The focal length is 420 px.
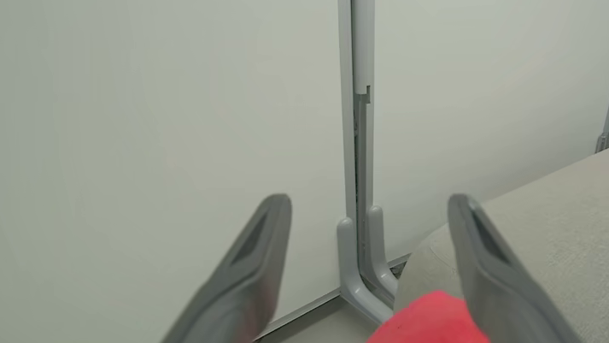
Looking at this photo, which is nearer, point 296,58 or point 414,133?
point 296,58

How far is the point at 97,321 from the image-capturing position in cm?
65.6

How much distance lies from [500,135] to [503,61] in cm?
19.9

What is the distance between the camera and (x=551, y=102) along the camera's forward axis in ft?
3.630

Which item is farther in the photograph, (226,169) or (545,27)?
(545,27)

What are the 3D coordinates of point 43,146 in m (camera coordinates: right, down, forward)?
(-0.310, -0.030, 0.559)

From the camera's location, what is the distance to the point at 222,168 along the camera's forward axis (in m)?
0.685

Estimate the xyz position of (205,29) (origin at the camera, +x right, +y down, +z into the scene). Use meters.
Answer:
(-0.133, -0.196, 0.612)

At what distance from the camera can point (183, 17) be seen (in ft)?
1.946

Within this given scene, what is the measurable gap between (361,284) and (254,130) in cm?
42.1

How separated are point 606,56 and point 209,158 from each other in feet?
4.142

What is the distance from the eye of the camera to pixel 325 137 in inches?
30.19

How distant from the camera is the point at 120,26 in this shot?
0.560 m

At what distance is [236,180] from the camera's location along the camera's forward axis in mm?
703

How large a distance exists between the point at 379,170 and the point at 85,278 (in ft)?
1.747

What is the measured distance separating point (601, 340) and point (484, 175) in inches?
29.07

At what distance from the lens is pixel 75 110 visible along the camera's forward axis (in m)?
0.565

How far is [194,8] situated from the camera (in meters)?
0.596

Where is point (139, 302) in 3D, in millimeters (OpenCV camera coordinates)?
(-246, 199, 681)

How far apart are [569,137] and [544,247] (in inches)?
37.08

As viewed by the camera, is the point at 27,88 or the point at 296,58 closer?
the point at 27,88

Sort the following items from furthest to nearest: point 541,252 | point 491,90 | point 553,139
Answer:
point 553,139 > point 491,90 > point 541,252

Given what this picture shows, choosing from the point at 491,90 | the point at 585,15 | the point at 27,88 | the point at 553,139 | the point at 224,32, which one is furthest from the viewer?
the point at 553,139
